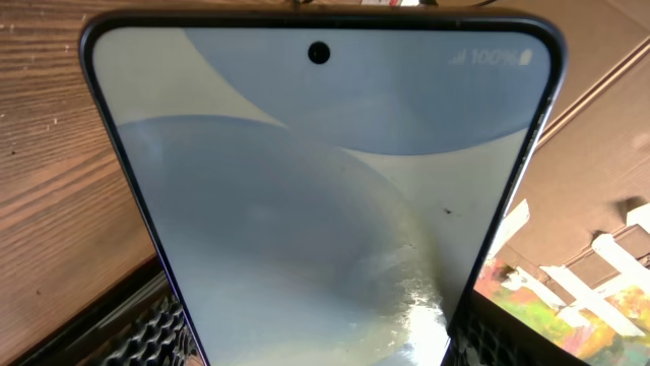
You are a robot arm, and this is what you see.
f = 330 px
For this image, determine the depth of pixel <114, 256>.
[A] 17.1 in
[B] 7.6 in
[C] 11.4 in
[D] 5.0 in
C
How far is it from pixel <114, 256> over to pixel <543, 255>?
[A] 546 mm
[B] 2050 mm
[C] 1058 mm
C
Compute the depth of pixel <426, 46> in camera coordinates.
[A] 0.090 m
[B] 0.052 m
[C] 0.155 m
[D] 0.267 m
B
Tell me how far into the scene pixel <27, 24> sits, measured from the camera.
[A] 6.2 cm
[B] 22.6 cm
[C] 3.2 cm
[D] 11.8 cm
D
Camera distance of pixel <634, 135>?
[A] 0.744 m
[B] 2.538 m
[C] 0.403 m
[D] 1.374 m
A
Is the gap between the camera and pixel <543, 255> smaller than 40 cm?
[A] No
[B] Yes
A
